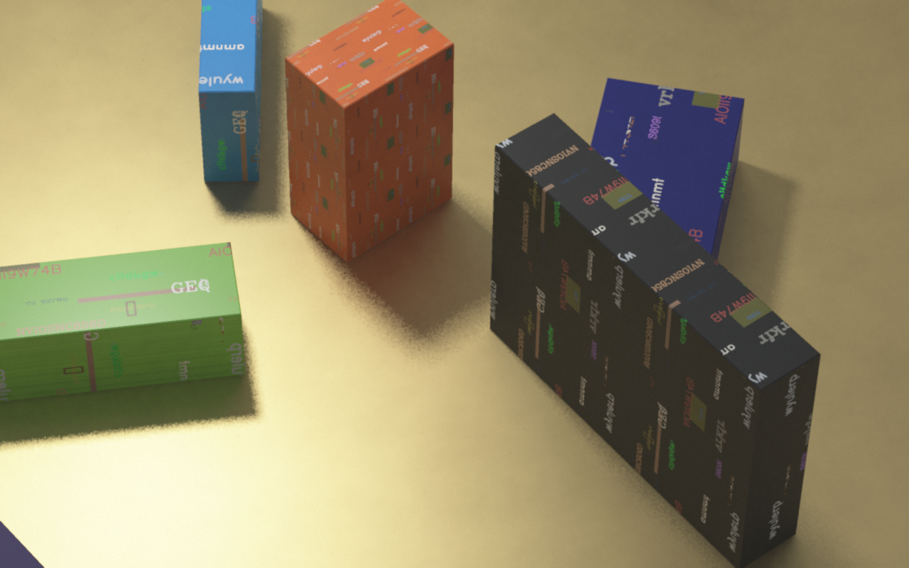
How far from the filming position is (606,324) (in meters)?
2.246

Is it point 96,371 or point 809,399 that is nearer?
point 809,399

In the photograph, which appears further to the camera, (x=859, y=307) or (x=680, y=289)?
(x=859, y=307)

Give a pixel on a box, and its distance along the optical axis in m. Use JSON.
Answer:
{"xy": [650, 340], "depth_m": 2.206}

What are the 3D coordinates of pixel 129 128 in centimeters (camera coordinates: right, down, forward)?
(-24.0, -11.5, 252.3)

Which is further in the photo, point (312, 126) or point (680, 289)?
point (312, 126)

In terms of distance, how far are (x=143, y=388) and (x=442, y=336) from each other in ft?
0.697

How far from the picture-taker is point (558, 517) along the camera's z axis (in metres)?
2.285

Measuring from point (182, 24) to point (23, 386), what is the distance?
0.383 meters

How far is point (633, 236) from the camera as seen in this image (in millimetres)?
2203

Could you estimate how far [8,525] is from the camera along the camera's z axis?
2275mm

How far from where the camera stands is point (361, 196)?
2397 millimetres

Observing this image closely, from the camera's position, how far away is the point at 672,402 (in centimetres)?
222.1

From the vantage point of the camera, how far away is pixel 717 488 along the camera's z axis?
2.226 metres

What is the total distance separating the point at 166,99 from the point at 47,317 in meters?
0.287

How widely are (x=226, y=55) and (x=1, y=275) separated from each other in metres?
0.240

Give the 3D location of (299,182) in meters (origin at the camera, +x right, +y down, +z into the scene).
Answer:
(-0.110, -0.072, 2.430)

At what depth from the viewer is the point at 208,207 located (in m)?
2.470
